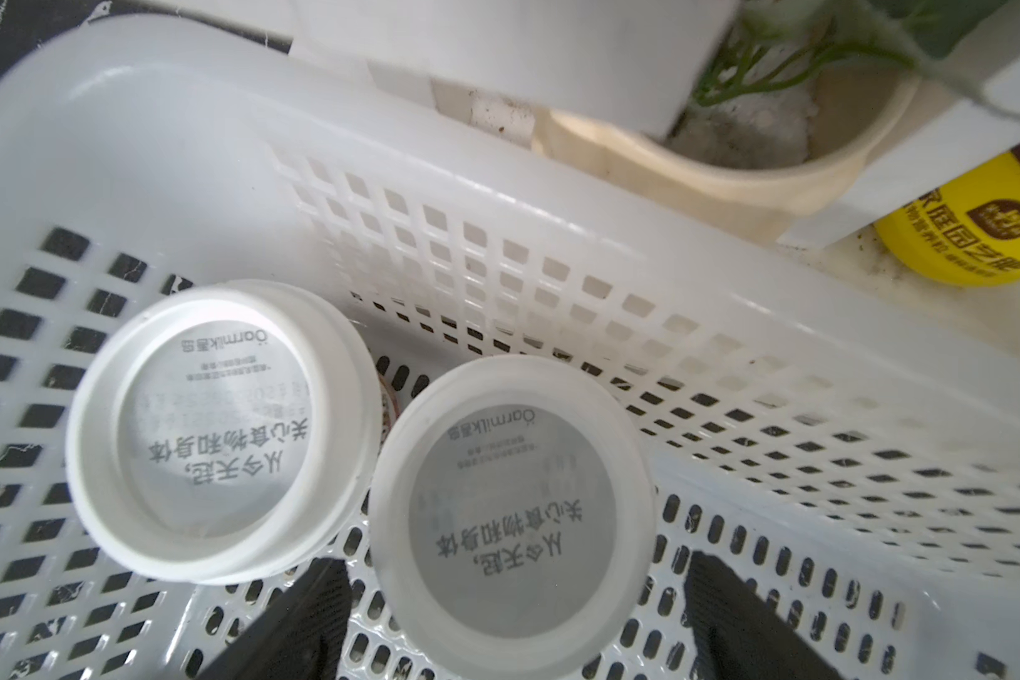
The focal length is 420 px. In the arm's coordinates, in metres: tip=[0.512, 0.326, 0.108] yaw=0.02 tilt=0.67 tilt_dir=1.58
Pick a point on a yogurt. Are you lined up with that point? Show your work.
Yogurt: at (513, 478)
Going straight down, the gripper lands at: (520, 569)
Offset right in the picture ~ -0.002 m
Offset up in the picture ~ 0.019 m
Picture right, in the arm's axes = (cos(yaw), sin(yaw)) = (cos(0.02), sin(0.02)) = (1.000, 0.020)
Picture up, in the arm's axes = (-sin(yaw), cos(yaw)) = (-0.020, 1.000)
Move = offset right * picture right + offset up * picture up = -0.002 * (1.000, 0.020) + 0.019 * (-0.020, 1.000) = (-0.002, 0.019) m
Goal = tip + move = (0.512, 0.326) + (-0.002, 0.019) = (0.510, 0.345) m
Length of the move = sqrt((-0.002)**2 + 0.019**2) = 0.019 m
Lined up (within 0.02 m)? 0.019 < 0.02, so yes
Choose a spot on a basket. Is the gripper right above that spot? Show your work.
Basket: at (228, 106)
Going straight down, the gripper lands at: (520, 569)
Offset right in the picture ~ -0.068 m
Offset up in the picture ~ 0.097 m
Picture right, in the arm's axes = (cos(yaw), sin(yaw)) = (cos(0.02), sin(0.02)) = (1.000, 0.020)
Picture up, in the arm's axes = (-sin(yaw), cos(yaw)) = (-0.020, 1.000)
Move = offset right * picture right + offset up * picture up = -0.068 * (1.000, 0.020) + 0.097 * (-0.020, 1.000) = (-0.070, 0.096) m
Goal = tip + move = (0.512, 0.326) + (-0.070, 0.096) = (0.442, 0.422) m
Length of the move = sqrt((-0.070)**2 + 0.096**2) = 0.119 m
Lined up (within 0.02 m)? 0.119 >= 0.02, so no
